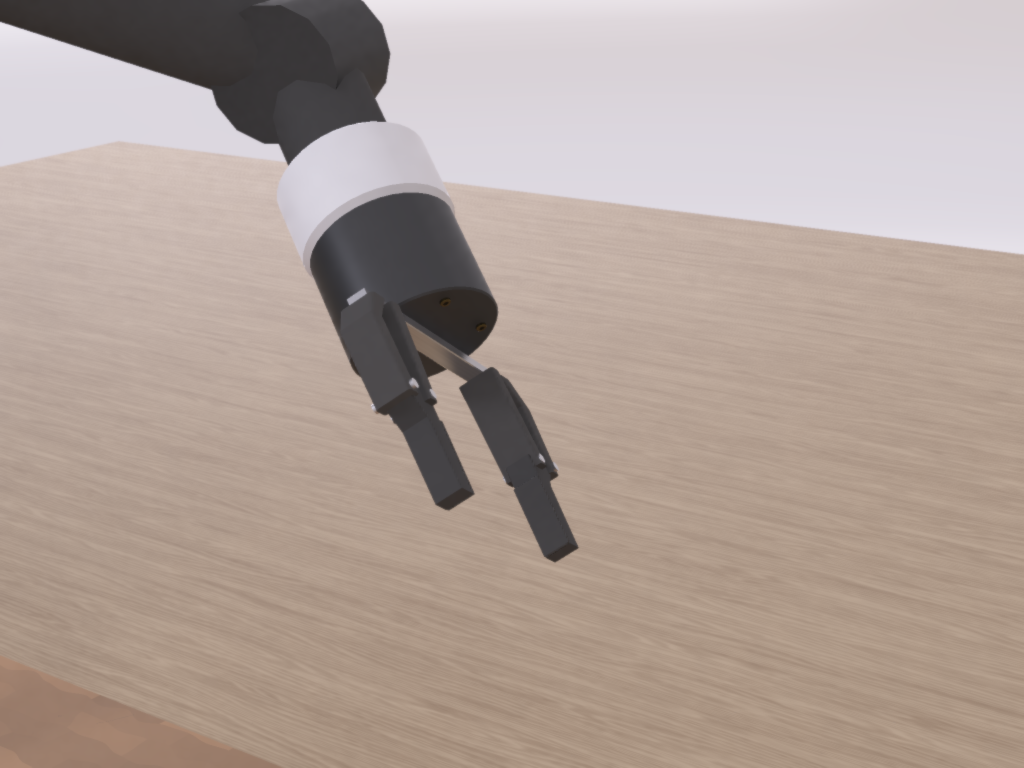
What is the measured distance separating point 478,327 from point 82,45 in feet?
0.739

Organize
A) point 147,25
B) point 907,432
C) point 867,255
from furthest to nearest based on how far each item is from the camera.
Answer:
point 867,255, point 907,432, point 147,25

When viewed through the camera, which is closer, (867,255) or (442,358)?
(442,358)

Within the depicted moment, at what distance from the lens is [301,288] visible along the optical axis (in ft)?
16.347

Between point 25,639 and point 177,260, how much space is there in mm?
2547

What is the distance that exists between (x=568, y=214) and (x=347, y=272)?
5004mm

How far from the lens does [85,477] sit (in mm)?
3627

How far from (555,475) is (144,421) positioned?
3237mm

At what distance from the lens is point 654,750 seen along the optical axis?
8.264 feet

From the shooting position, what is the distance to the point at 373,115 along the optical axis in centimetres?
82.8

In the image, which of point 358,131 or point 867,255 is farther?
point 867,255

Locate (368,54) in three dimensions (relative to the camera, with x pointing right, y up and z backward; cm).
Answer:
(-6.9, 15.9, -86.2)

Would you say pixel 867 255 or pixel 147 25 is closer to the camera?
pixel 147 25

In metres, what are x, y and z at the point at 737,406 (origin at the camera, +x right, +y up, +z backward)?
(0.492, -0.049, -3.908)

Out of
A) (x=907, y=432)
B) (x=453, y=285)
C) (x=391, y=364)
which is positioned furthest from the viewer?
(x=907, y=432)

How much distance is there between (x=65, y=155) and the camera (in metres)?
7.032

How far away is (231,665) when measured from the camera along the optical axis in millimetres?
2812

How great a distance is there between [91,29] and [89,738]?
1.859 ft

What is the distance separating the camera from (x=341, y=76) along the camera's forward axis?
829mm

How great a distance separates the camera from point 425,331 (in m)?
0.777

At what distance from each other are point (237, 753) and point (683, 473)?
2.417 m

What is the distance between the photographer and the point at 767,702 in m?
2.640

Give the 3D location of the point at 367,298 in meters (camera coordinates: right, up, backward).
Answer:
(-0.058, 0.035, -0.725)
